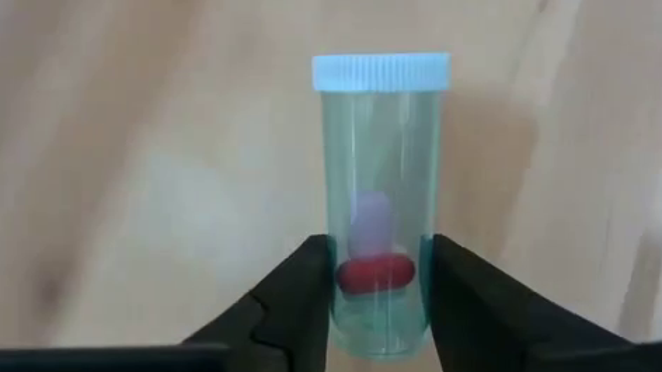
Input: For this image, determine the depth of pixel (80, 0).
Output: 17.4cm.
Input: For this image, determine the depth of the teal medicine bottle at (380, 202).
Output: 9.3cm.
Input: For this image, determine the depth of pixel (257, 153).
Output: 16.2cm.
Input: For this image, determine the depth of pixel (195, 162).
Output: 16.2cm.
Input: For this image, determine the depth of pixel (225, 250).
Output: 15.7cm.
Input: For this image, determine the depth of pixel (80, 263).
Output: 15.8cm.
